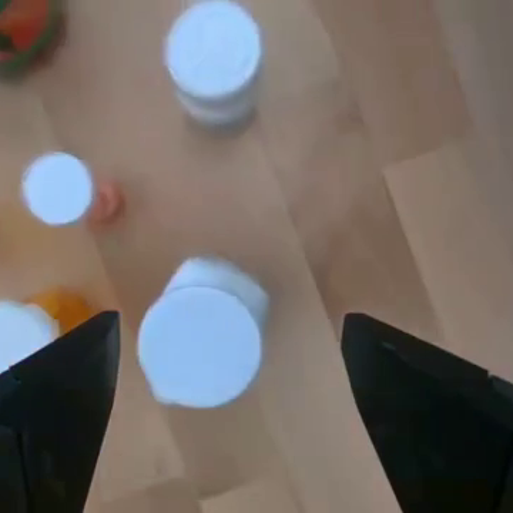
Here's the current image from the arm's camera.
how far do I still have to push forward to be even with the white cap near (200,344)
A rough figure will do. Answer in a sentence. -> Along the tool axis, the white cap near (200,344) sits beyond the tool tip by 3 centimeters.
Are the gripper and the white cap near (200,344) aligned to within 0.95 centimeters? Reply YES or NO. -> NO
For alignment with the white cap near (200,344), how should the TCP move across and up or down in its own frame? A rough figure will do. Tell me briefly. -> Shift 1 centimeter left and 2 centimeters down.
